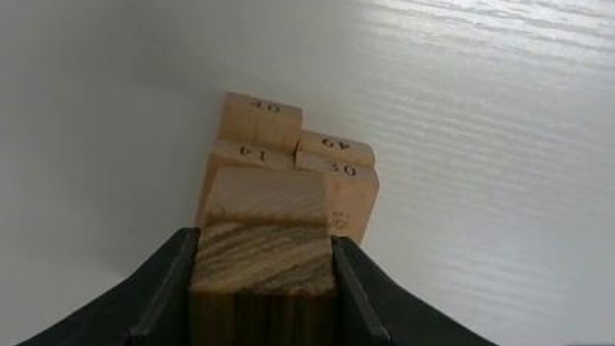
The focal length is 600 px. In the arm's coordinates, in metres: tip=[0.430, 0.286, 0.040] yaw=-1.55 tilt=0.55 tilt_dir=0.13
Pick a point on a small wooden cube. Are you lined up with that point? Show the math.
Small wooden cube: at (254, 122)
Where the gripper would land: (259, 247)
Gap right in the picture ≈ -0.005 m
Gap up in the picture ≈ 0.022 m
Picture right, in the arm's axes = (cos(yaw), sin(yaw)) = (cos(-1.55), sin(-1.55)) = (0.021, -1.000)
Picture up, in the arm's axes = (-sin(yaw), cos(yaw)) = (1.000, 0.021)
Move = gap right × picture right + gap up × picture up = -0.005 × (0.021, -1.000) + 0.022 × (1.000, 0.021) = (0.022, 0.005) m
Goal = tip + move = (0.430, 0.286) + (0.022, 0.005) = (0.452, 0.291) m
Distance to move = √(0.022² + 0.005²) = 0.023 m
Lined up (within 0.02 m)? 0.023 ≥ 0.02, so no
